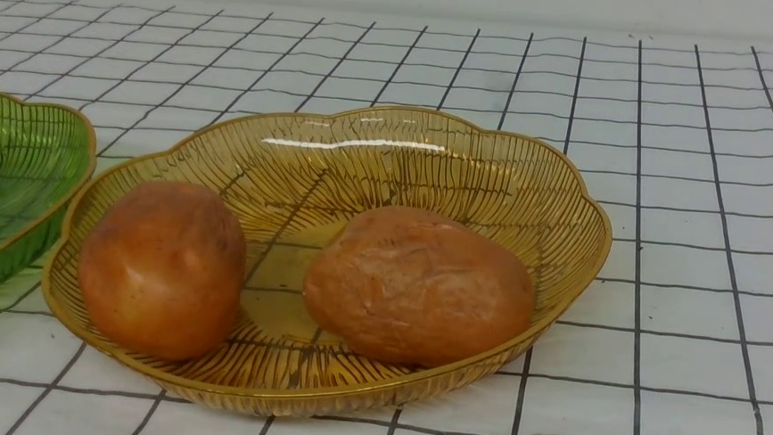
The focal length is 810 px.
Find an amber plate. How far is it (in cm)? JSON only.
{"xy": [301, 169], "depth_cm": 46.4}
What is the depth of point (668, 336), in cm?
37.3
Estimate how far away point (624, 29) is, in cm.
73.4
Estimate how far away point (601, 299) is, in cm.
39.6
